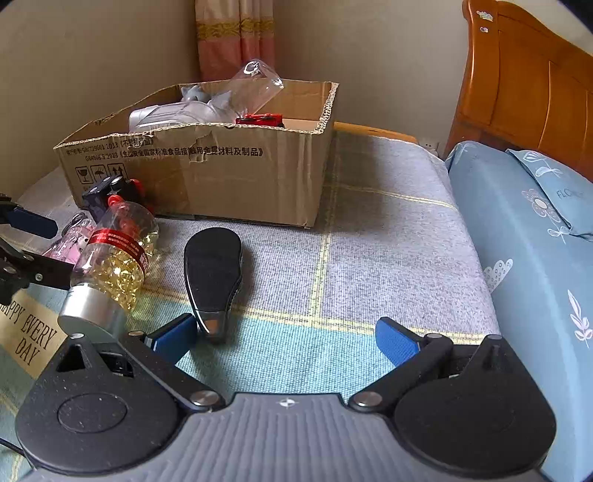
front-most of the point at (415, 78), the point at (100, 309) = point at (100, 309)
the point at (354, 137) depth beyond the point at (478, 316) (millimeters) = 201
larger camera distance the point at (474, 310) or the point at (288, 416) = point at (474, 310)
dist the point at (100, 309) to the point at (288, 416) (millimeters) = 115
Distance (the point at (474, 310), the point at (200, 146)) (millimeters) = 220
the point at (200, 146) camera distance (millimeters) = 168
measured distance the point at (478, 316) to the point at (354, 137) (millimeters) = 292
